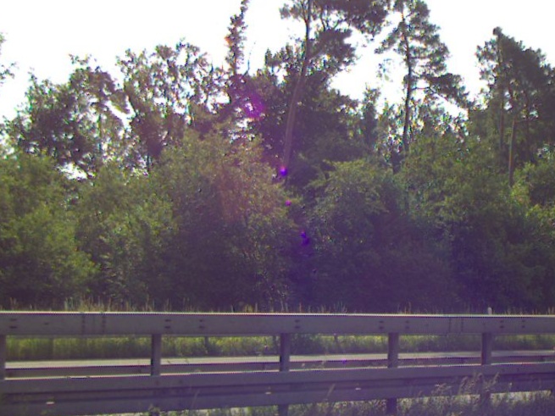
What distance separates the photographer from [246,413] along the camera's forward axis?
26.4ft

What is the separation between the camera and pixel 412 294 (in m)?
38.5

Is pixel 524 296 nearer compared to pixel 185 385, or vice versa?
pixel 185 385

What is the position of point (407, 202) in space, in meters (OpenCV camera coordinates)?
(7.24, -0.28, 46.22)

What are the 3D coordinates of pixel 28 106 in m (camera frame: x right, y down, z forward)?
(-19.27, -7.45, 67.34)

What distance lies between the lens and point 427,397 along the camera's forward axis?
8549 mm

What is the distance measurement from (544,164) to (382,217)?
36186 mm

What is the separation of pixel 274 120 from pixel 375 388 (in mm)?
43169

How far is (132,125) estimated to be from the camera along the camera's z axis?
5683 cm

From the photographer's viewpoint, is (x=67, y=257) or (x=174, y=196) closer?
(x=67, y=257)

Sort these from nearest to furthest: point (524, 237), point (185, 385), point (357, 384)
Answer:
point (185, 385)
point (357, 384)
point (524, 237)

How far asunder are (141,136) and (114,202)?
17.4 meters

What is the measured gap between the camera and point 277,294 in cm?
3583

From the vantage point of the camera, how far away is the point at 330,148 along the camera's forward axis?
150 feet

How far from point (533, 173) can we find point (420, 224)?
105ft

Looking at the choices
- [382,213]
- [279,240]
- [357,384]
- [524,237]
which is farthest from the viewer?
[524,237]

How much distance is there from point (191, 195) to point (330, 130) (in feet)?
39.0

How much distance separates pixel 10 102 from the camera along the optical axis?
66.7m

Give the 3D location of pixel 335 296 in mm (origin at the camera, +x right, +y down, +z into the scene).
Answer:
(2558, 3708, 36098)

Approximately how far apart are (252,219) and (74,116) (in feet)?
116

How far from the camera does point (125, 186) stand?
129ft

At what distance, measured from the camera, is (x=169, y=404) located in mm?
7284

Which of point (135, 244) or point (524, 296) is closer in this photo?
point (135, 244)
